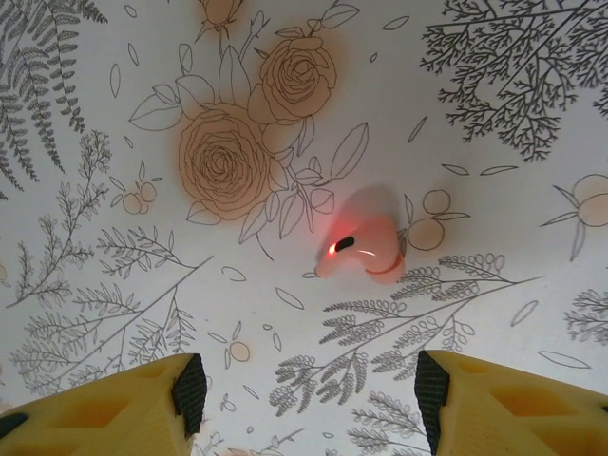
The fingertips would come level with the tiny orange-red plastic earbud at pixel 372,244 after a forward move of 4.1cm.
Laterally, the tiny orange-red plastic earbud at pixel 372,244 lies away from the gripper tips by 2.1cm right.
To point right at the tiny orange-red plastic earbud at pixel 372,244, the image-frame shift for the gripper is up.
